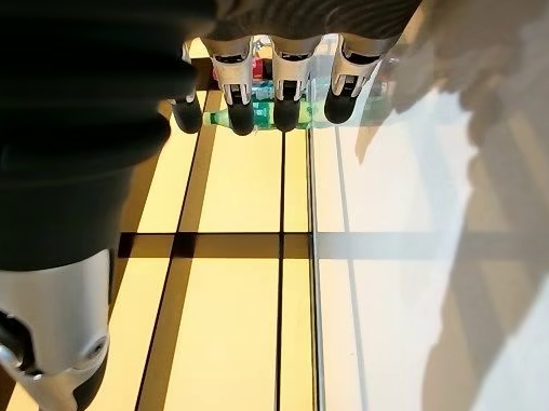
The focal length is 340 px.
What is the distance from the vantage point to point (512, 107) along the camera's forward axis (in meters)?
0.14

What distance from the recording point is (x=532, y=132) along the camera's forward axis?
126 mm

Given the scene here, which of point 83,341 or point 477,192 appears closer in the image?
point 83,341

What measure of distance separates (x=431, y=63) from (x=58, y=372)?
0.769 feet

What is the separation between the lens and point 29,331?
6.6 centimetres

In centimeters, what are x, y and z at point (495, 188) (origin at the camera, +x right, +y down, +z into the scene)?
(8.8, -0.7, 14.6)

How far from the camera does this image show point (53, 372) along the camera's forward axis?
0.07 m

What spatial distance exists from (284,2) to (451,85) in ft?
0.44

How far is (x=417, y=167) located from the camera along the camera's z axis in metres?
0.23

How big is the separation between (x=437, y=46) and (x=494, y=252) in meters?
0.12

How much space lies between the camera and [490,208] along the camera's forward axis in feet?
0.49

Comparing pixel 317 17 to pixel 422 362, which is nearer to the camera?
pixel 317 17

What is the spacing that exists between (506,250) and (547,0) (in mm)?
86

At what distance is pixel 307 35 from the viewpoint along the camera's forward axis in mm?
100

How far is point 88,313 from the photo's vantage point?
71 mm

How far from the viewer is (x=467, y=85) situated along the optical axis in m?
0.17

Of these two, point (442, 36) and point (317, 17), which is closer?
point (317, 17)

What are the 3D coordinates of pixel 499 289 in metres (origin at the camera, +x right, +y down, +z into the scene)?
(0.086, 0.033, 0.139)

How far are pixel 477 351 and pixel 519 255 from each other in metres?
0.05

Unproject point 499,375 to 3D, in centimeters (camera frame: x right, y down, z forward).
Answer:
(8.5, 6.5, 13.4)

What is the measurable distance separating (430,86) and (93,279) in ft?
0.69

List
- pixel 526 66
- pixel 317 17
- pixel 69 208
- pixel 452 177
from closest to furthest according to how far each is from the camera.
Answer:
pixel 69 208, pixel 317 17, pixel 526 66, pixel 452 177

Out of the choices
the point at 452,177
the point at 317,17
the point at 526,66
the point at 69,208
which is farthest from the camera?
the point at 452,177
